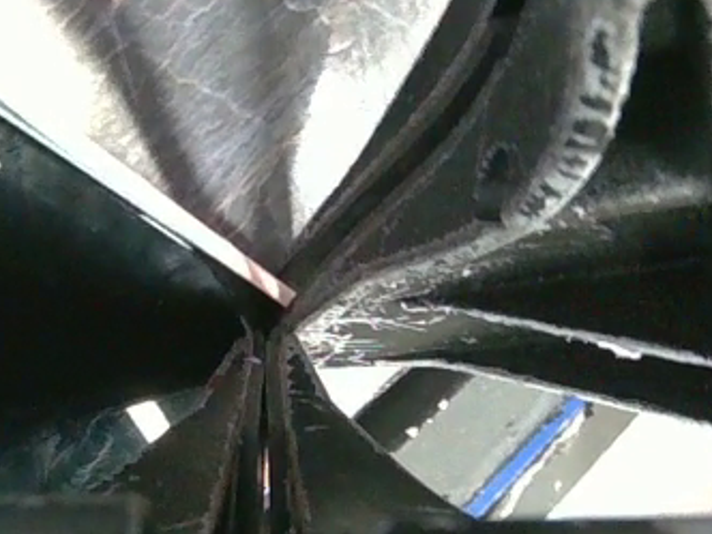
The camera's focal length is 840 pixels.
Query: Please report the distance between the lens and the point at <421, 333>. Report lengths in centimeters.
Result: Roughly 14 cm from the viewpoint.
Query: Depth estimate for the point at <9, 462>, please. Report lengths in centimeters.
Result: 13 cm from the camera.
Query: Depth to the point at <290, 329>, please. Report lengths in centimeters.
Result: Depth: 14 cm.
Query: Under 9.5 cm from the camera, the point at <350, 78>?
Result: No
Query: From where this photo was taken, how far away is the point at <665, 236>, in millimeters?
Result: Roughly 105 mm.
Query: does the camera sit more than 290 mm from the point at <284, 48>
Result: No
